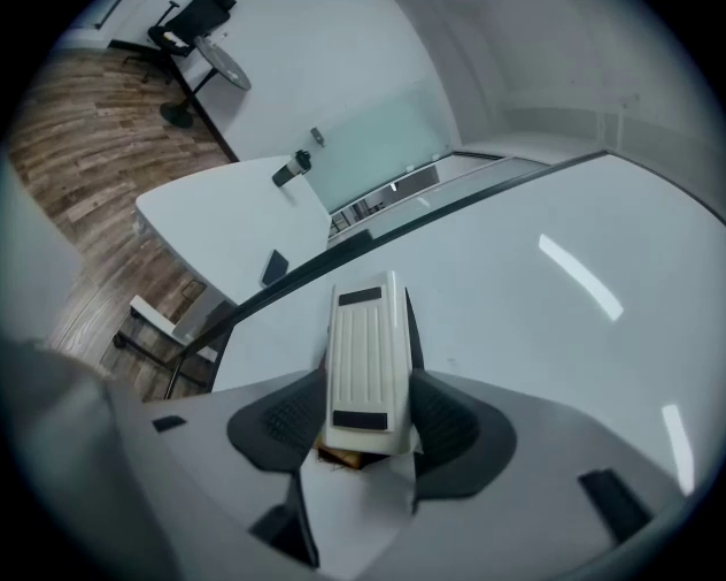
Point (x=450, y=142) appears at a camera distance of 146 centimeters.
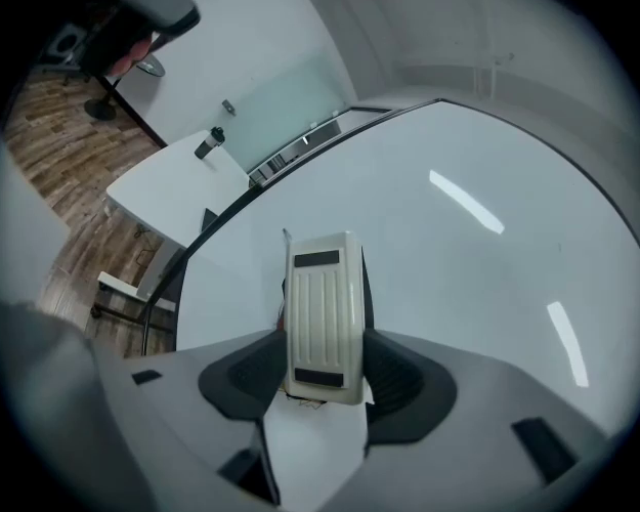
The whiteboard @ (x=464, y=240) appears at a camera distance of 12 centimeters.
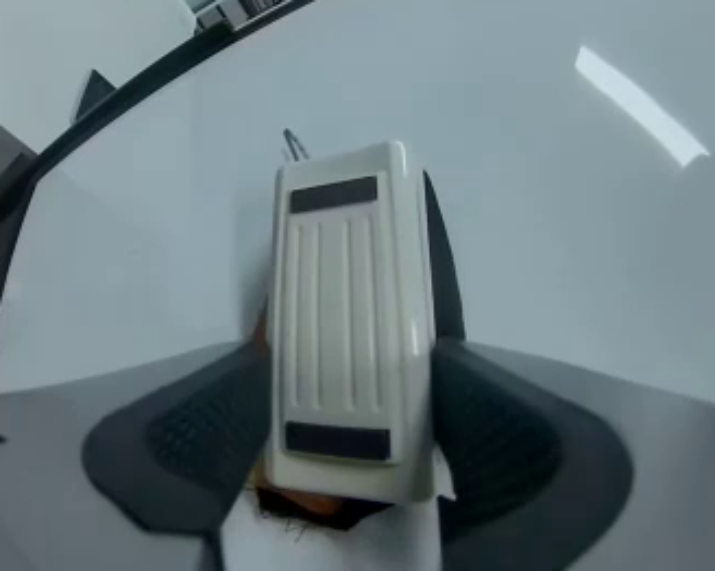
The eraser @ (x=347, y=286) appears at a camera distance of 10 centimeters.
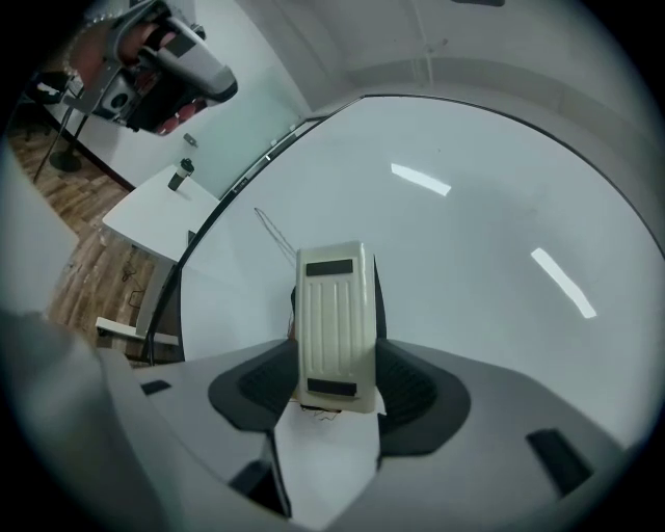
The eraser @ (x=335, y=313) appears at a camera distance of 9 centimeters.
